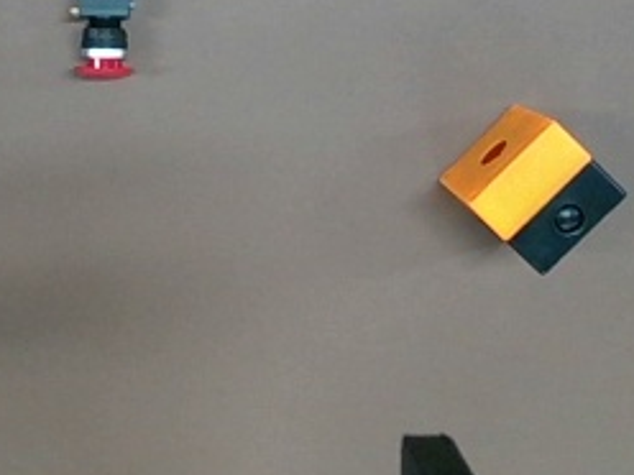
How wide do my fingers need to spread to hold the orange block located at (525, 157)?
71 millimeters
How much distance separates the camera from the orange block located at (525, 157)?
583 millimeters
